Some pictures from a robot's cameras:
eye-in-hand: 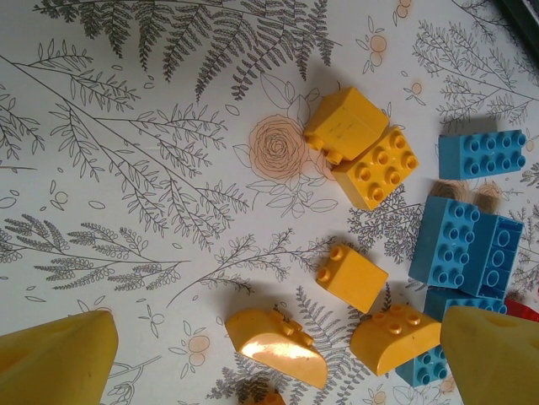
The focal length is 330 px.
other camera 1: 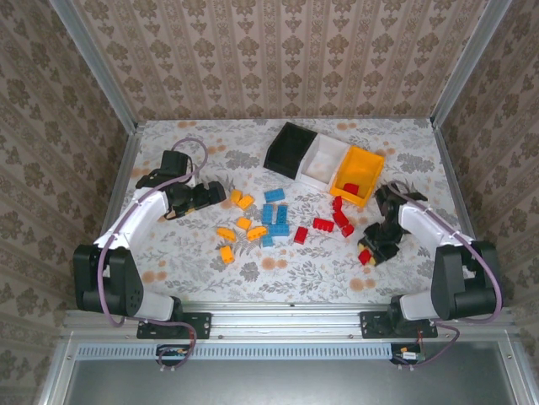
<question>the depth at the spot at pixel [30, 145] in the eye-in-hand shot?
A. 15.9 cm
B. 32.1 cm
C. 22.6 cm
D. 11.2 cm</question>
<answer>A.</answer>
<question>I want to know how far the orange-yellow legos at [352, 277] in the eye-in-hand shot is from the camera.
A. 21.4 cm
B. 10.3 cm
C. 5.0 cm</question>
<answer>A.</answer>
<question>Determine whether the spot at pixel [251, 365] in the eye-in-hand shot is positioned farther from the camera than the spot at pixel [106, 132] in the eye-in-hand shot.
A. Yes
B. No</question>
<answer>A.</answer>
